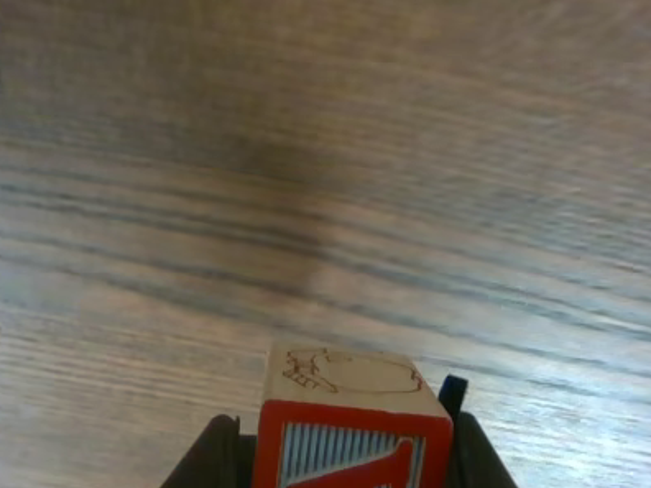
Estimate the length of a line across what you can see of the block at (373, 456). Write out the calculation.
True size: about 2.7 cm
Opposite edges: (259, 444), (445, 464)
Size in the image = sqrt((445 - 259)^2 + (464 - 444)^2) = 187 px
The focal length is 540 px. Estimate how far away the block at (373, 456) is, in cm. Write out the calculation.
Distance = focal length * true size / size in the image = 540 * 2.7 / 187 = 7.8 cm
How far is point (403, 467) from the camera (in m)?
0.077
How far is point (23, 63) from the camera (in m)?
0.117
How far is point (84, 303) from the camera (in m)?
0.137
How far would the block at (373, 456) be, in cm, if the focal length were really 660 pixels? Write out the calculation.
Distance = focal length * true size / size in the image = 660 * 2.7 / 187 = 9.5 cm
